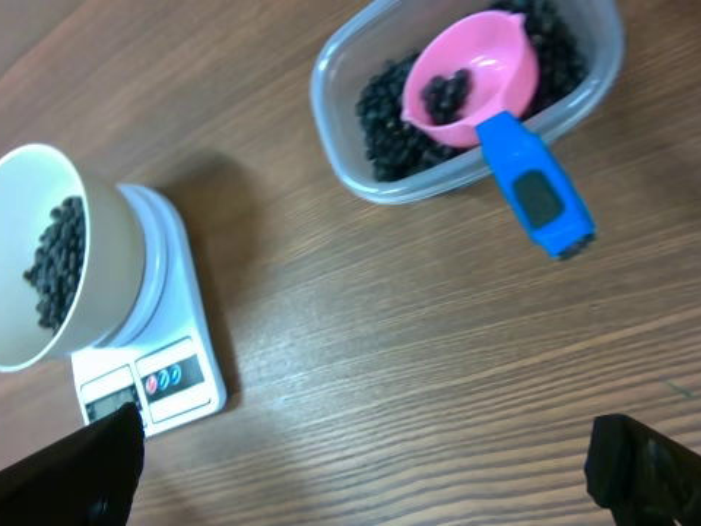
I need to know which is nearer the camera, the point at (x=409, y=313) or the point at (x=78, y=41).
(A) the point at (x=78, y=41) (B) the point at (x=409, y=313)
(B)
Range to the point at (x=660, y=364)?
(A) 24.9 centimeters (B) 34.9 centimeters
(A)
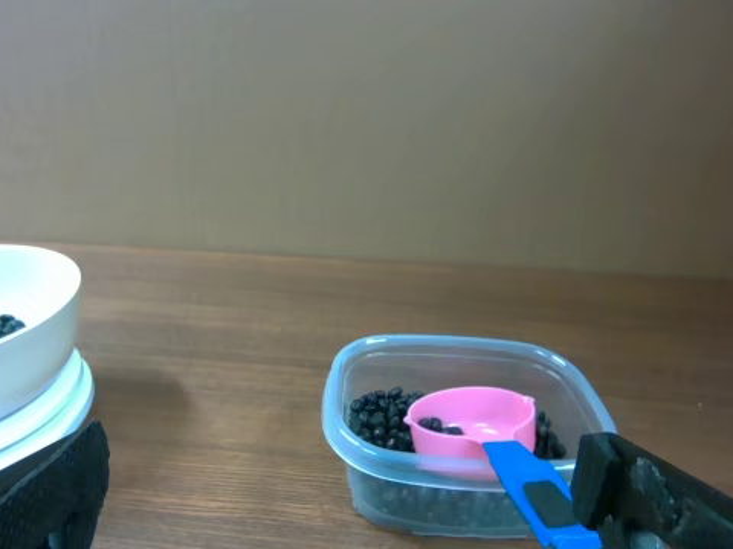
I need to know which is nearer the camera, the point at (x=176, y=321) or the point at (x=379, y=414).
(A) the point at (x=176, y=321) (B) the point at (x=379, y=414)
(B)
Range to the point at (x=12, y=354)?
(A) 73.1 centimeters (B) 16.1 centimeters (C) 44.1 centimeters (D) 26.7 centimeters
(D)
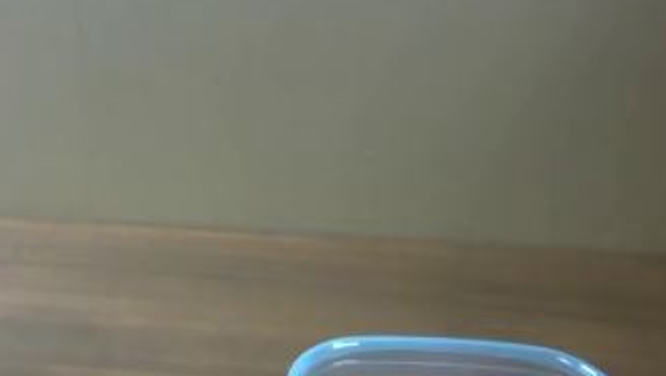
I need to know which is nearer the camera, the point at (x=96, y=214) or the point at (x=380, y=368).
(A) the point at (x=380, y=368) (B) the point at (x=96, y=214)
(A)
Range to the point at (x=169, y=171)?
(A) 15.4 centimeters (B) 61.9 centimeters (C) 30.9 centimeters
(B)
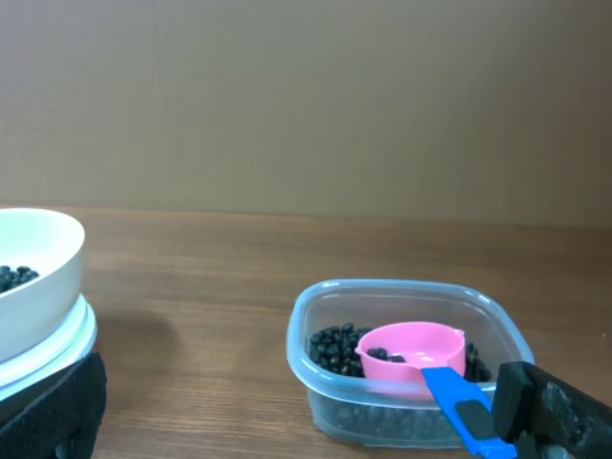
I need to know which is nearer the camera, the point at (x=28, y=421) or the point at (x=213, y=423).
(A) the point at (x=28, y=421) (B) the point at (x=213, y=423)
(A)
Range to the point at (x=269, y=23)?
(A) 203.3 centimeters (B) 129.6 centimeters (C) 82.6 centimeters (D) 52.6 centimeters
(D)
